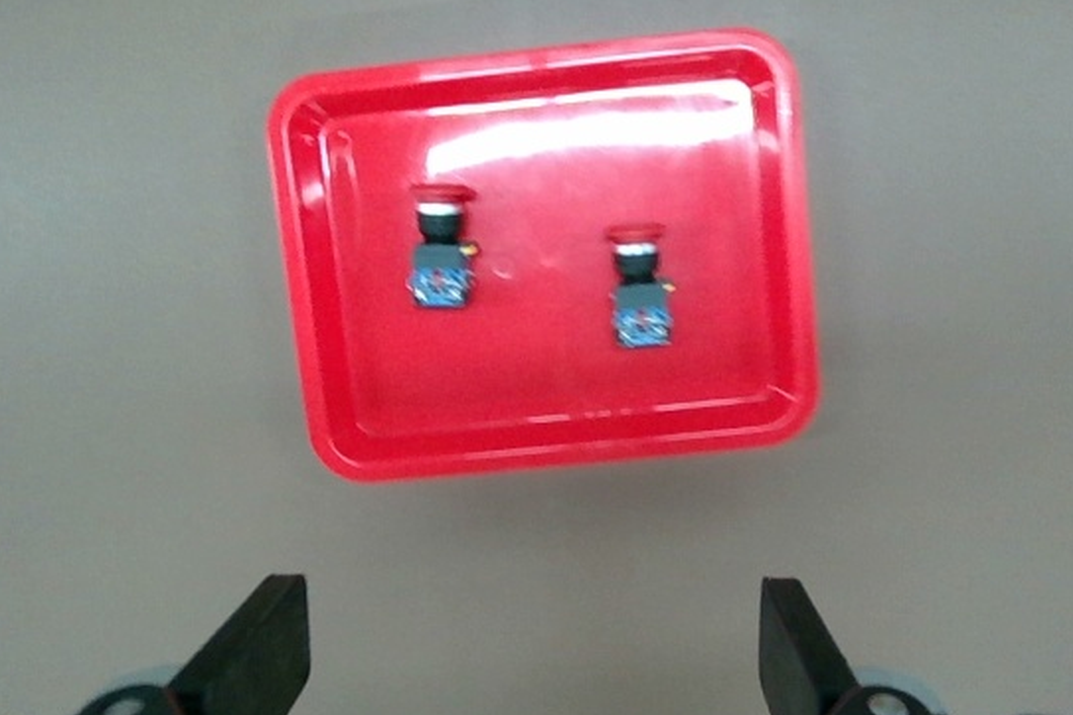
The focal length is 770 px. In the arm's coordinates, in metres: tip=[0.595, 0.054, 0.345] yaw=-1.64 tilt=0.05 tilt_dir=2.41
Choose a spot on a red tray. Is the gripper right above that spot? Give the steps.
Red tray: pixel (664, 129)
Where the gripper would land: (587, 329)
Offset right in the image ≈ 0.053 m
Offset up in the image ≈ 0.132 m
Image right, in the arm's axes = (cos(yaw), sin(yaw)) = (cos(-1.64), sin(-1.64)) = (-0.069, -0.998)
Image up, in the arm's axes = (-sin(yaw), cos(yaw)) = (0.998, -0.069)
Move = offset right × image right + offset up × image up = 0.053 × (-0.069, -0.998) + 0.132 × (0.998, -0.069) = (0.128, -0.062) m
New position = tip + move = (0.595, 0.054) + (0.128, -0.062) = (0.723, -0.008) m
Distance to move = √(0.128² + (-0.062)²) = 0.142 m
Lined up (within 0.02 m)? 0.142 ≥ 0.02, so no
